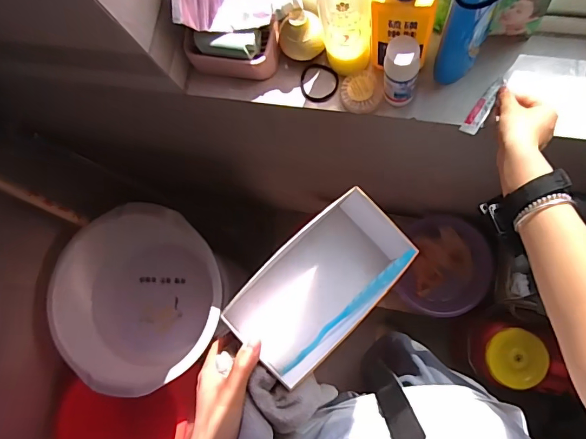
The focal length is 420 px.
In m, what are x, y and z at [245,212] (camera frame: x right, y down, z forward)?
(-0.131, -0.020, 1.228)

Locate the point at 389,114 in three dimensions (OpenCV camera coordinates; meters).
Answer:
(0.133, -0.141, 0.560)

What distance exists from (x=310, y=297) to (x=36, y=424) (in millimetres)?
1011

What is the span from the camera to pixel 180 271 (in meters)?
1.109

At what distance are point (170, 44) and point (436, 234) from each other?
31.34 inches

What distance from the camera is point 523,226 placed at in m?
0.404

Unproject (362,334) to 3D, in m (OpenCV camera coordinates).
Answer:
(0.219, 0.355, 1.272)

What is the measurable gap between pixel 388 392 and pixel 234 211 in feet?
2.753

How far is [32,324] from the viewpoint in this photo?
1063mm

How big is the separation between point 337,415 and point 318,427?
24 mm

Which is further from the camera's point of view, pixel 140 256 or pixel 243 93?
pixel 140 256

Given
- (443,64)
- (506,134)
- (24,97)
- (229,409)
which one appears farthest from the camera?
(24,97)

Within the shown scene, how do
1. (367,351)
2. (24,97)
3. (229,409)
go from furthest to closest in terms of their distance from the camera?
(367,351) → (24,97) → (229,409)

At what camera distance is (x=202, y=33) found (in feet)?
1.817

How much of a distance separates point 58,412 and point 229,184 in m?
0.744

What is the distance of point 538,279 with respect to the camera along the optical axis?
375 millimetres

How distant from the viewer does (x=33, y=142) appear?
946mm

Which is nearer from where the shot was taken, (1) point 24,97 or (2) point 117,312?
(1) point 24,97

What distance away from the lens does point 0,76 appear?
31.72 inches

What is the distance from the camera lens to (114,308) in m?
1.111

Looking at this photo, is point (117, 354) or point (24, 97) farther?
point (117, 354)

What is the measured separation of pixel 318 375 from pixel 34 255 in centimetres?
78.5

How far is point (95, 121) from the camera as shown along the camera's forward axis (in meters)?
0.996
